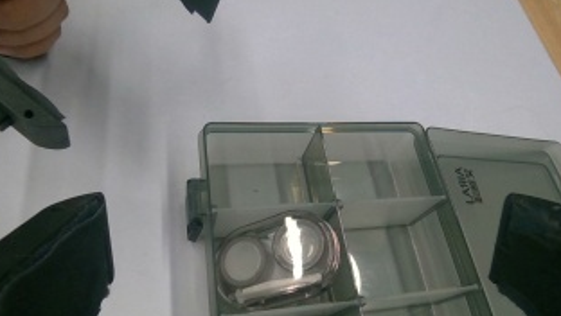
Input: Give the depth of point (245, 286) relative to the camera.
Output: 7.2in
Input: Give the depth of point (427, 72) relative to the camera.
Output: 12.7in
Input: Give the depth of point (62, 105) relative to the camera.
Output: 9.3in
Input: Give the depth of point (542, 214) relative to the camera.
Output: 3.0in
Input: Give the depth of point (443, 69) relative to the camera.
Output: 12.9in
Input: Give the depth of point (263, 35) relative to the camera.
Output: 12.0in
